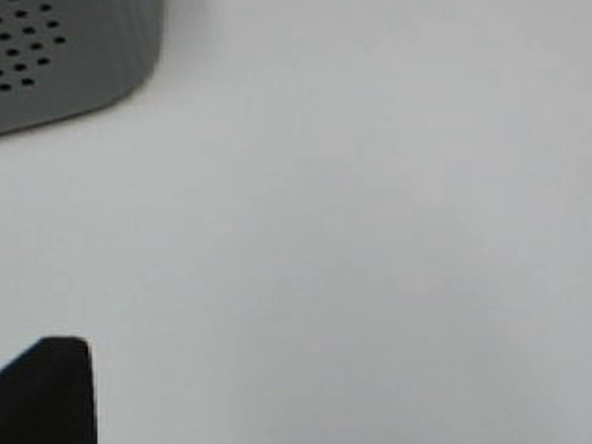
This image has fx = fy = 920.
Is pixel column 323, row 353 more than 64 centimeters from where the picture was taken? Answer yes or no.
No.

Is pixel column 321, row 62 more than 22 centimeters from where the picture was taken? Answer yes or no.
Yes.

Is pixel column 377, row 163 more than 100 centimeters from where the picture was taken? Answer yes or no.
No.

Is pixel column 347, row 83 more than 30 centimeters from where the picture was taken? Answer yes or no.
Yes.

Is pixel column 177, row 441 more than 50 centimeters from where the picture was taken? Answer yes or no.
No.

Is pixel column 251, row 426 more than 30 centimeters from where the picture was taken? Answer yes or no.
Yes.

